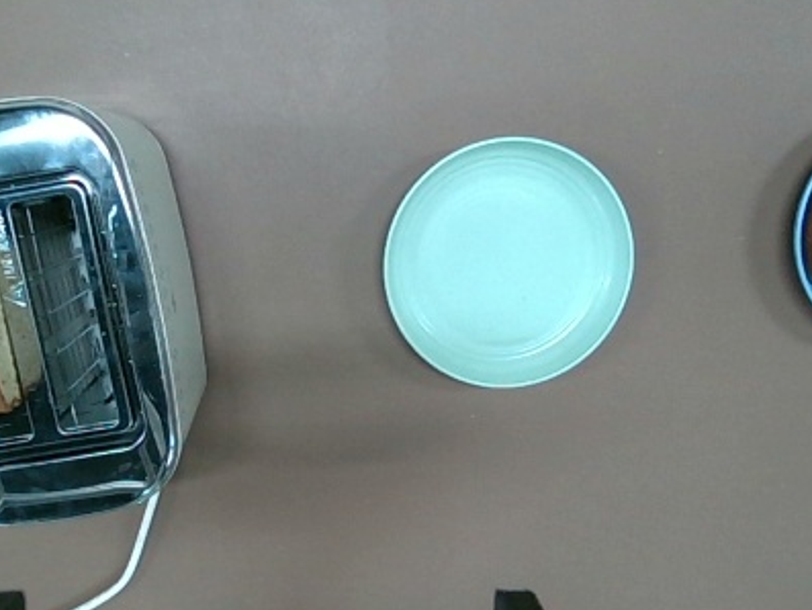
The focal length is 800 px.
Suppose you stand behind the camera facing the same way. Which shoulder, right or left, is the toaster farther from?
Right.
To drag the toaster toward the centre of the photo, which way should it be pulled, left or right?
Right.
